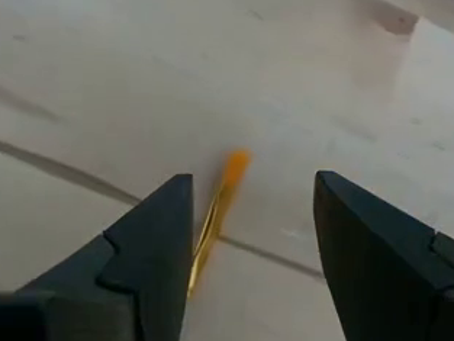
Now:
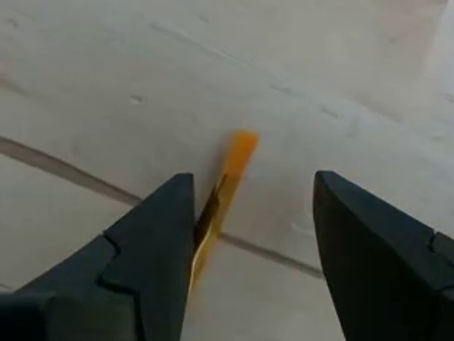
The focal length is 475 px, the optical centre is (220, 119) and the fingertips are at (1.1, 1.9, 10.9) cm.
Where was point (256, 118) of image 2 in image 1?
[248, 138]
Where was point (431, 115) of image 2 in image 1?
[399, 135]
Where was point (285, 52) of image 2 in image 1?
[271, 84]
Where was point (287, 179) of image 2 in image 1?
[279, 189]
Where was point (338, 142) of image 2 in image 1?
[320, 158]
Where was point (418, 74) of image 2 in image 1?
[387, 101]
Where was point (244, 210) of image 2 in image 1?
[241, 215]
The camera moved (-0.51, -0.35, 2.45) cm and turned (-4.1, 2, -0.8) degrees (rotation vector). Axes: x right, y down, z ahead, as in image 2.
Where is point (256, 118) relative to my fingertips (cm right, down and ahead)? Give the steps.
Match in image 1: (248, 138)
Lens distortion: small
Corrected for the turn = (248, 138) rotated by (4.1, -2, 0.8) degrees = (231, 104)
Shift in x = 231 - 256 = -25 px
Pixels from centre = 231 - 220 = 11 px
Depth = (focal length * move right - pixels from centre * move ahead) / shift = (475 * (-0.51) - 11 * 2.45) / (-25) = (-242.25 - 26.95) / (-25) = -269.2 / (-25) = 10.8 cm
Right of the camera = (x - centre x) * depth / focal length = (256 - 220) * 10.8 / 475 = 0.8 cm
Down from the camera = (y - centre y) * depth / focal length = (118 - 119) * 10.8 / 475 = 0.0 cm
From the fingertips = (right, down, depth) - fingertips = (0.8, 0.0, 10.8) - (1.1, 1.9, 10.9) = (-0.3, -1.9, -0.1) cm
If I closed now, would that point be between the fingertips? maybe
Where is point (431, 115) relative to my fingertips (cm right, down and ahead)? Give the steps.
Match in image 1: (399, 135)
Lens distortion: small
Corrected for the turn = (399, 135) rotated by (4.1, -2, 0.8) degrees = (380, 103)
Shift in x = 380 - 431 = -51 px
Pixels from centre = 380 - 220 = 160 px
Depth = (focal length * move right - pixels from centre * move ahead) / shift = (475 * (-0.51) - 160 * 2.45) / (-51) = (-242.25 - 392) / (-51) = -634.25 / (-51) = 12.4 cm
Right of the camera = (x - centre x) * depth / focal length = (431 - 220) * 12.4 / 475 = 5.5 cm
Down from the camera = (y - centre y) * depth / focal length = (115 - 119) * 12.4 / 475 = -0.1 cm
From the fingertips = (right, down, depth) - fingertips = (5.5, -0.1, 12.4) - (1.1, 1.9, 10.9) = (4.4, -2.0, 1.5) cm
If I closed now, would that point be between the fingertips? no
